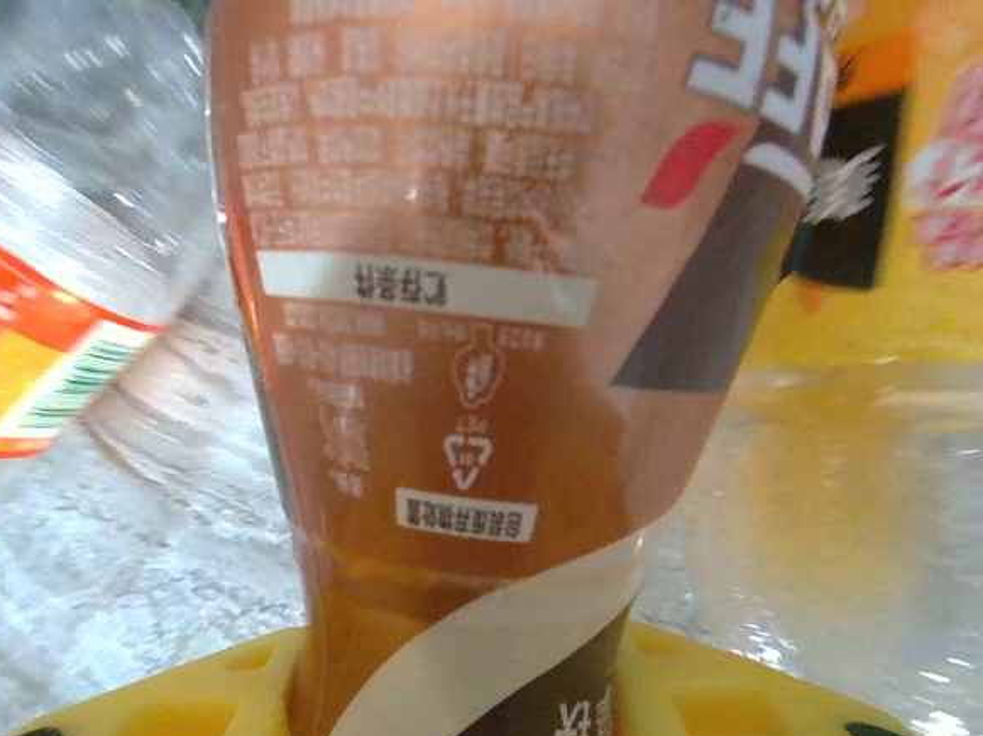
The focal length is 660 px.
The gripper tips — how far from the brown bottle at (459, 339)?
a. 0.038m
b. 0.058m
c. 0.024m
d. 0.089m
b
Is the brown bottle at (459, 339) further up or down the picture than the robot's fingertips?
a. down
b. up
b
